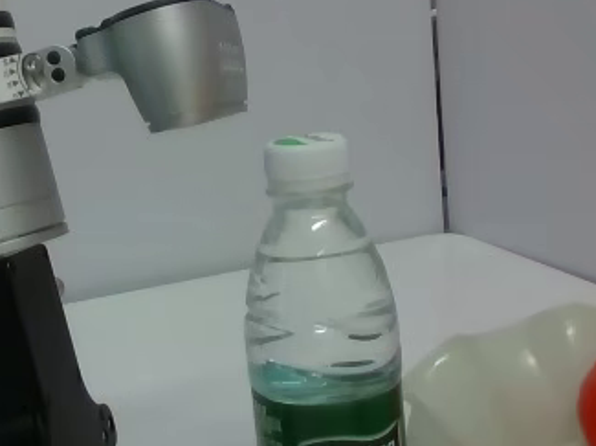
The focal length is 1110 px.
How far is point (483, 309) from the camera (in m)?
0.752
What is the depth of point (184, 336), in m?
0.770
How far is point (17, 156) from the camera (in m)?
0.380
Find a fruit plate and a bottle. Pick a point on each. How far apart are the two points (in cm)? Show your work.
Fruit plate: pixel (496, 435), depth: about 51.9 cm
Bottle: pixel (321, 311), depth: about 41.8 cm
Gap across the image: about 11.6 cm
Depth gap = 51.9 - 41.8 = 10.1 cm
Straight-line distance = sqrt(gap across the image^2 + depth gap^2) = sqrt(11.6^2 + 10.1^2) = 15.4 cm
